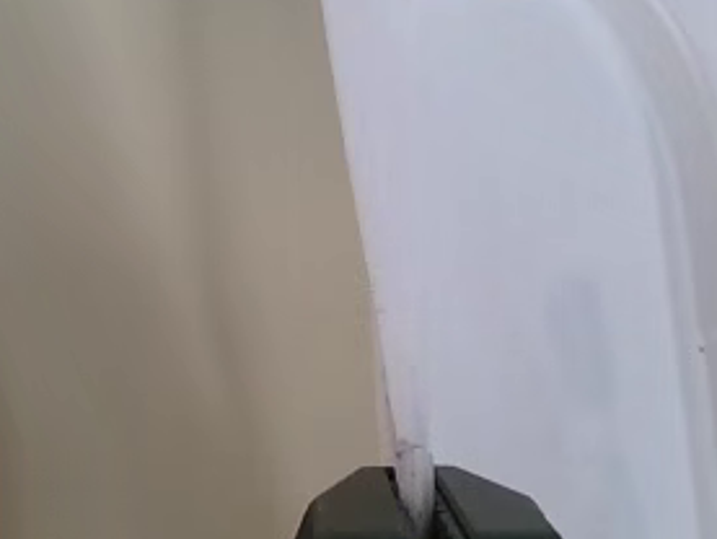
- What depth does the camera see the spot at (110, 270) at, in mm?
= 164
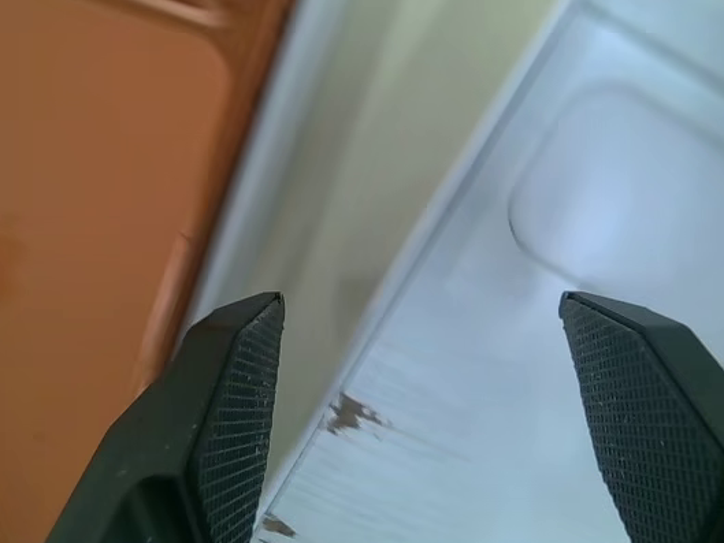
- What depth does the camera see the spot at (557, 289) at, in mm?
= 122
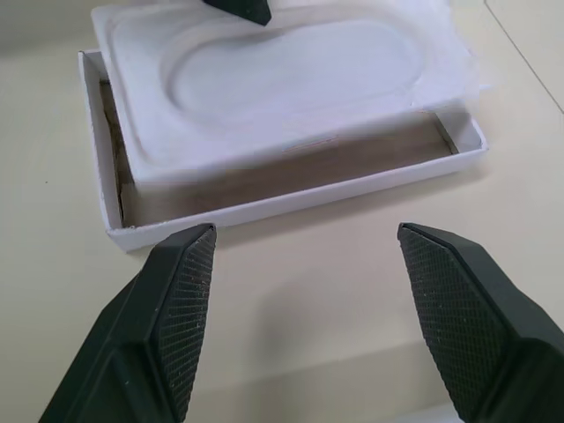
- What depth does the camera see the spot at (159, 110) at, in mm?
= 140
